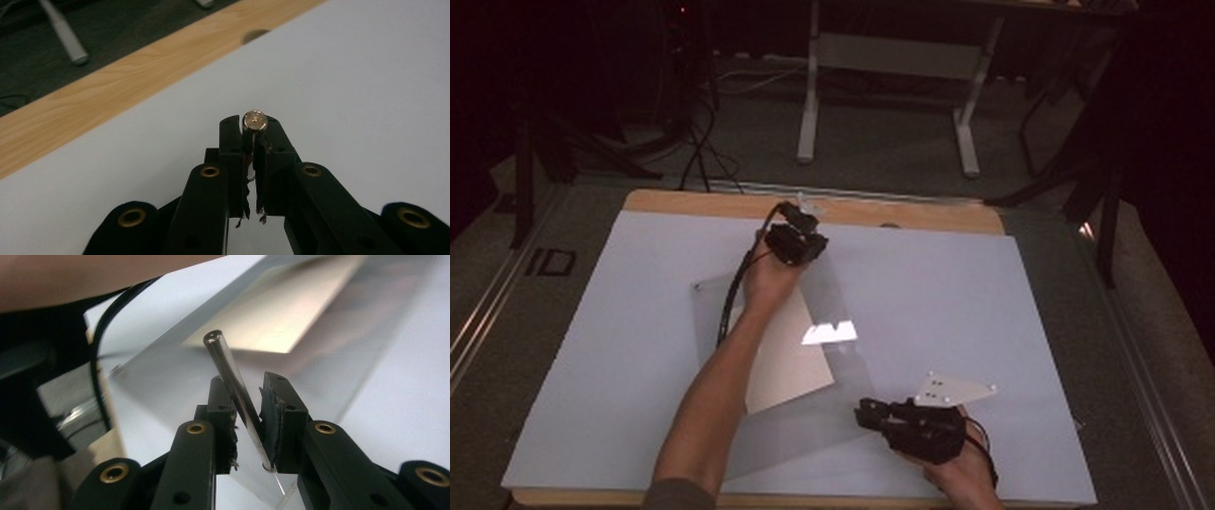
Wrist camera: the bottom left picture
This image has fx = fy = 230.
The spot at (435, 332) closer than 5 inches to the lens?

no

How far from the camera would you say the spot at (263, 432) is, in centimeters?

The spot at (263, 432) sits about 9.3 centimeters away.

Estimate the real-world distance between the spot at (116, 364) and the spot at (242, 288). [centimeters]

Somewhere around 22.0 centimeters.

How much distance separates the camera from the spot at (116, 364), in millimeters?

The spot at (116, 364) sits about 328 millimeters away.

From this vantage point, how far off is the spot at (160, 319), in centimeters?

It's about 37.7 centimeters away.

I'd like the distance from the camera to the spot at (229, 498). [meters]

About 0.167 meters from the camera.

